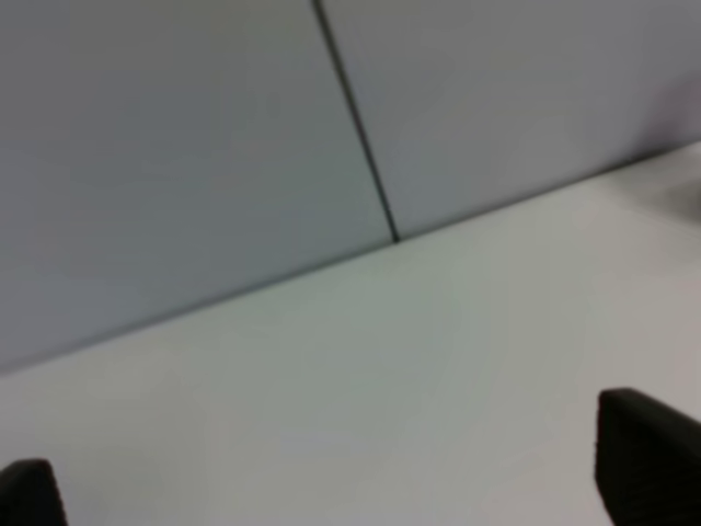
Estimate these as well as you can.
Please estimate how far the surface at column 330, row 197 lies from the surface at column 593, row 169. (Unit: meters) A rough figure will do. Straight line: 0.23 m.
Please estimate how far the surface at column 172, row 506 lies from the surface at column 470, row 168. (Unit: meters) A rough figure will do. Straight line: 0.35 m.
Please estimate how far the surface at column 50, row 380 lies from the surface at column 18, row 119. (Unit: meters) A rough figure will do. Straight line: 0.24 m.
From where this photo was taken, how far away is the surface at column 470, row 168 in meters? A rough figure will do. The depth is 0.55 m.
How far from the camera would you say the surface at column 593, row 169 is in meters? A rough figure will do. 0.58 m or so.
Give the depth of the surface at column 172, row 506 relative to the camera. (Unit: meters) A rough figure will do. The camera is 0.51 m from the surface at column 172, row 506.
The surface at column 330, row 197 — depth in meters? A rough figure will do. That's 0.55 m.
